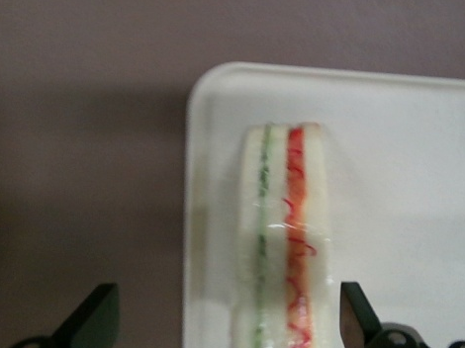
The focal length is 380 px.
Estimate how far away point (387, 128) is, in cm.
26.3
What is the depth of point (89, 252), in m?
0.285
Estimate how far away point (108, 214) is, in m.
0.279
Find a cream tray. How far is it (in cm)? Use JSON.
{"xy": [459, 192], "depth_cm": 27.1}
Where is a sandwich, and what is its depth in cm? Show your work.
Position in the image: (286, 241)
Edges: (237, 246), (329, 246)
Apparent size = 329 − 237 = 92 px
Actual size ≈ 5.2 cm
Distance from the camera = focal length × actual size ÷ apparent size = 380 × 5.2 ÷ 92 = 21.5 cm
